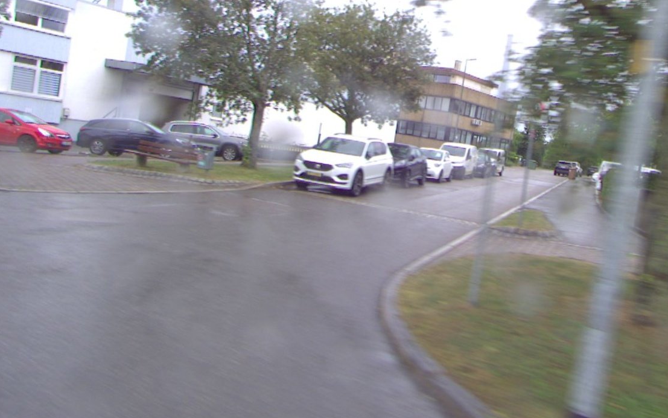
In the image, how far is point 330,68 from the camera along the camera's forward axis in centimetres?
2304

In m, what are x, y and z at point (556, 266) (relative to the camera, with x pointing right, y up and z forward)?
(3.00, -0.76, 7.79)

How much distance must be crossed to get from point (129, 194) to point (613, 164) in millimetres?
11198

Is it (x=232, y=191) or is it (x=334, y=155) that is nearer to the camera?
(x=232, y=191)

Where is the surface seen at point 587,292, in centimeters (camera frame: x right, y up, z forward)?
(276, -88, 626)

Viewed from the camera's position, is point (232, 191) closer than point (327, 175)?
Yes

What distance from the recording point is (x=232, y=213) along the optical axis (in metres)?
11.7

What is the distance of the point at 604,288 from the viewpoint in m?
6.49

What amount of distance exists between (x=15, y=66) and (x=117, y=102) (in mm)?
5322

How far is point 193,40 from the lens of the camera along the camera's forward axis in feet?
64.2

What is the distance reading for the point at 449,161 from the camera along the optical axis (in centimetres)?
2768

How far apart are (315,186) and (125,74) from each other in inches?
883

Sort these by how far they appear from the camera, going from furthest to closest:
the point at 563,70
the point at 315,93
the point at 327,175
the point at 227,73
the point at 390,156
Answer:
the point at 315,93, the point at 390,156, the point at 227,73, the point at 327,175, the point at 563,70

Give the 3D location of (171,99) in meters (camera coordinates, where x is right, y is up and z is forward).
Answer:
(-10.84, 7.20, 41.76)

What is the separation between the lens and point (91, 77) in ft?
115

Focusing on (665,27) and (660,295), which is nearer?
(665,27)

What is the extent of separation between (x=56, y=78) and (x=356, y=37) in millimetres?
19276

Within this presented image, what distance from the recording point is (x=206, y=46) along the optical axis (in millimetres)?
19343

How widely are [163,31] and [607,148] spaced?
16.0 meters

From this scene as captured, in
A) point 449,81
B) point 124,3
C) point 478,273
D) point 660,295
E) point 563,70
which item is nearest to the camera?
point 563,70

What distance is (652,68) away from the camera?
3333mm

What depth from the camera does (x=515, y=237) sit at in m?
12.3

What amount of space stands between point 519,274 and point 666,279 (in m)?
2.31
